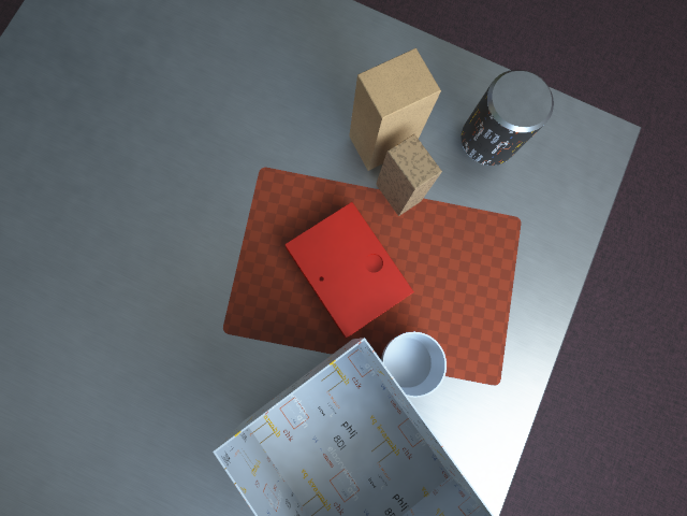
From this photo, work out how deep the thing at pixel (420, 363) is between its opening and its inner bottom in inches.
1.9

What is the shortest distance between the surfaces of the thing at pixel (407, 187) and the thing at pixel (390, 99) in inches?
0.6

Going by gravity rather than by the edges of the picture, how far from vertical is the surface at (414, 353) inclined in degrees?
90

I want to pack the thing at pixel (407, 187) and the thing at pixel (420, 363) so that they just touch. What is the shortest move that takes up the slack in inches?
5.7

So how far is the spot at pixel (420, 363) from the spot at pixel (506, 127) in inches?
11.2

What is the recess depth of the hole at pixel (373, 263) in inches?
0.2

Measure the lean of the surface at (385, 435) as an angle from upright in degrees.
90

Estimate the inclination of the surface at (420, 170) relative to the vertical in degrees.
90

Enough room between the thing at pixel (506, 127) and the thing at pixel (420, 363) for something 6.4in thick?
yes

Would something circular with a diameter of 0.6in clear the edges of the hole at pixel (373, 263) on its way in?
yes

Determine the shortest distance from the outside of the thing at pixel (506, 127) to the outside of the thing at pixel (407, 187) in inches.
3.4

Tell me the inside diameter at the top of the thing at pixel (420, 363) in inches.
2.6

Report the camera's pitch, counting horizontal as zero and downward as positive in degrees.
80

